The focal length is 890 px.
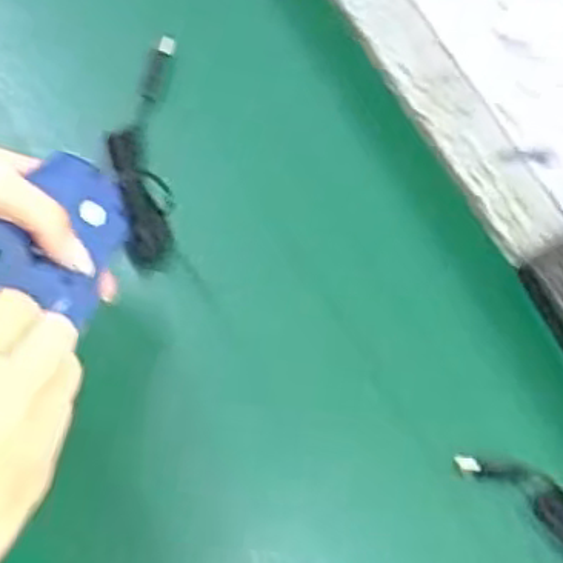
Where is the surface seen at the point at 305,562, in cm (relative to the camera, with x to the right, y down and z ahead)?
(1.5, 18.0, 57.7)

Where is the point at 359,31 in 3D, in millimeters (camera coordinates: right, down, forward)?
(58, -187, 659)

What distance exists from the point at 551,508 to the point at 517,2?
360 millimetres

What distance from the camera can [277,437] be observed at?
0.591 m

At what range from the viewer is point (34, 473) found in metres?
0.346

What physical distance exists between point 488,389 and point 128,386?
23.7 cm

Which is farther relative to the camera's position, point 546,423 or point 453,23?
point 453,23

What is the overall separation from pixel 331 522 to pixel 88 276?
9.82 inches

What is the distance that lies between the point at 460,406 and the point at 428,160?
0.175 metres

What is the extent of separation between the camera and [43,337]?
364 millimetres

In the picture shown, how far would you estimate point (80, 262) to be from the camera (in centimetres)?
43.3

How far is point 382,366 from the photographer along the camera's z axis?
590 mm

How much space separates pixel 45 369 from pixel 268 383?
0.255 meters

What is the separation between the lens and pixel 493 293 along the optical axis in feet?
1.969

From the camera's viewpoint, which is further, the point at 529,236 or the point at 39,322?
the point at 529,236

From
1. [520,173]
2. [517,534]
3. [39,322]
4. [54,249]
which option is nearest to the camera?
[39,322]

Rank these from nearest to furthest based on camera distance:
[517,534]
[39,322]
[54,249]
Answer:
[39,322], [54,249], [517,534]

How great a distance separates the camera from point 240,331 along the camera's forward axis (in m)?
0.600

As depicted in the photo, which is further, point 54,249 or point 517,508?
point 517,508

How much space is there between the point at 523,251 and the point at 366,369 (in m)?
0.137

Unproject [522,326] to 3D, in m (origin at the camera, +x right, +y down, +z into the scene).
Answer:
(0.160, 0.030, 0.593)

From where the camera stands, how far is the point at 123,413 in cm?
59.4

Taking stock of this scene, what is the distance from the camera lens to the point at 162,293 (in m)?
0.603
